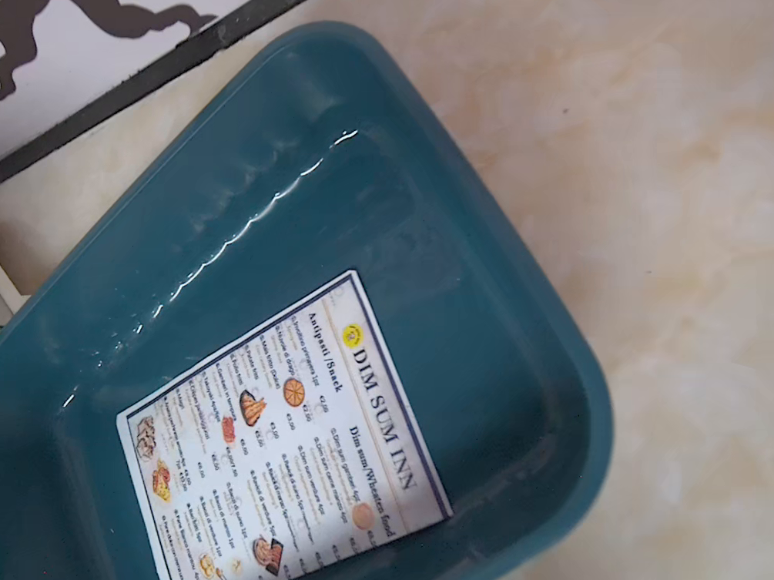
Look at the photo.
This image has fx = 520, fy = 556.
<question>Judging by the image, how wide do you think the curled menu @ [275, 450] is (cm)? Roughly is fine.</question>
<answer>14</answer>
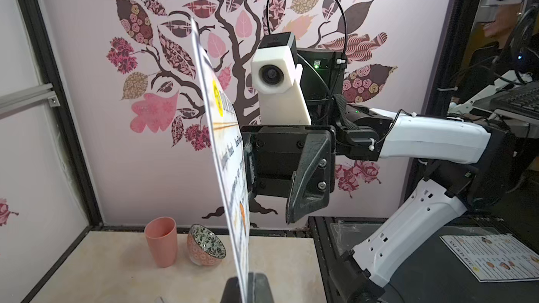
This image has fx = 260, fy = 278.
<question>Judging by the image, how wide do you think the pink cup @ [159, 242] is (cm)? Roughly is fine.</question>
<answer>7</answer>
